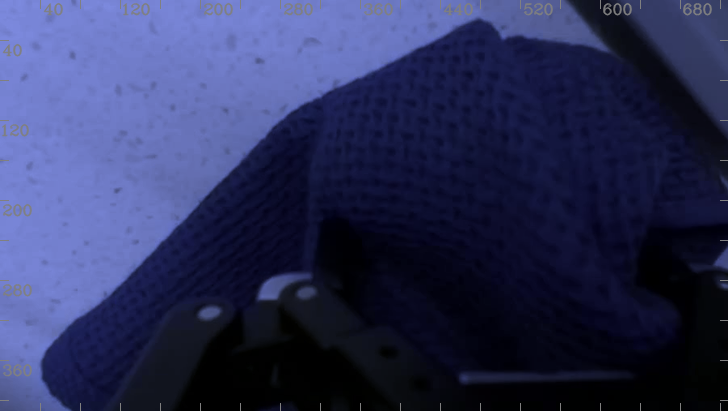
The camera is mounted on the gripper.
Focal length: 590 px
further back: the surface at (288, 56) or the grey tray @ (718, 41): the surface at (288, 56)
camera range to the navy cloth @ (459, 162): 13 cm
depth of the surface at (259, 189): 16 cm
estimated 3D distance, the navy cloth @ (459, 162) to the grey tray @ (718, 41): 7 cm
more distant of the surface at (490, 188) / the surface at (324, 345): the surface at (490, 188)
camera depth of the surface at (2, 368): 23 cm
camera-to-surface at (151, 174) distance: 18 cm
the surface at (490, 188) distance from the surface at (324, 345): 5 cm
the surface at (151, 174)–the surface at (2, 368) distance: 11 cm
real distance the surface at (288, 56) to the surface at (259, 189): 4 cm
